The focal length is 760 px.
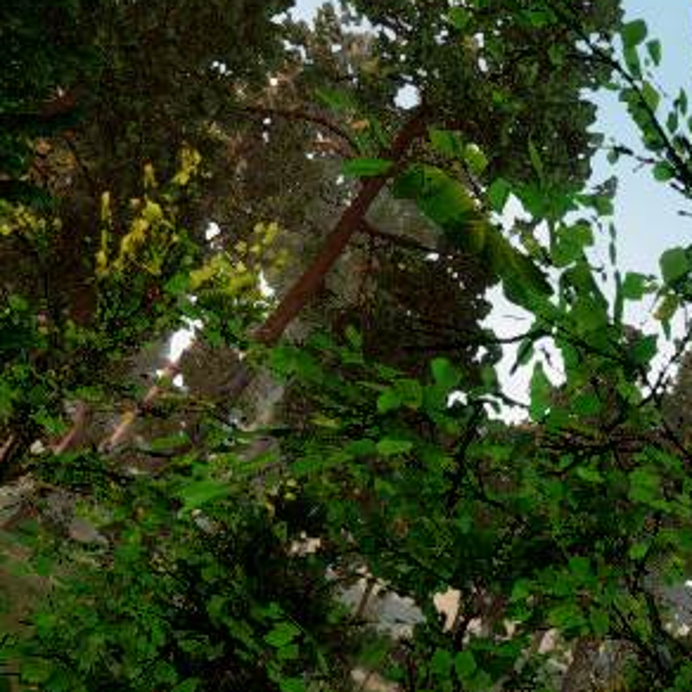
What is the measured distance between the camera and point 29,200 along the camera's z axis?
32.1ft

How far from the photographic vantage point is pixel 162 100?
3908 cm

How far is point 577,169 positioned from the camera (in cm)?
3831

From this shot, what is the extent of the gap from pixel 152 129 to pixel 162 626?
37.0 meters

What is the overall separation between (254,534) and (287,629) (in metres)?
14.7

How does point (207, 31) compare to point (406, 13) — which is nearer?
point (406, 13)

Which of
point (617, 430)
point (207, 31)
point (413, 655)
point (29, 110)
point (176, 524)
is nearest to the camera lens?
point (176, 524)

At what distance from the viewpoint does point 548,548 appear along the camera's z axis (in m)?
5.29

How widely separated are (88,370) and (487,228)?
12.5 metres

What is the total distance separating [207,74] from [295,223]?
17778 mm

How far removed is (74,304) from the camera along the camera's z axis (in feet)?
138

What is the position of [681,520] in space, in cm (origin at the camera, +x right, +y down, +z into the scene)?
(2841, 1464, 5914)

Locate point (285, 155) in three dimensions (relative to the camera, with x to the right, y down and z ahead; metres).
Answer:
(-3.74, -13.33, 59.59)

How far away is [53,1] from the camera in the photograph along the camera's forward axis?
9314mm

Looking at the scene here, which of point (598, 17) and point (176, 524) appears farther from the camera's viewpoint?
point (598, 17)

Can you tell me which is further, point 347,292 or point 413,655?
point 347,292

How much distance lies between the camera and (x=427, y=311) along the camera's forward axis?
1855 inches

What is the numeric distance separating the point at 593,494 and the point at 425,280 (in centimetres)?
3934

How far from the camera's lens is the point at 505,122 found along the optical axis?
35457 mm

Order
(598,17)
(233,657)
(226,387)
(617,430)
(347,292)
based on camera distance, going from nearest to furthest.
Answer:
(233,657) → (226,387) → (598,17) → (617,430) → (347,292)

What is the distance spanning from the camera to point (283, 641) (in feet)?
11.6

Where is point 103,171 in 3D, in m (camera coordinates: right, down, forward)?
(-12.13, -8.66, 44.92)

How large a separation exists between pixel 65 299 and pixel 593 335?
127ft
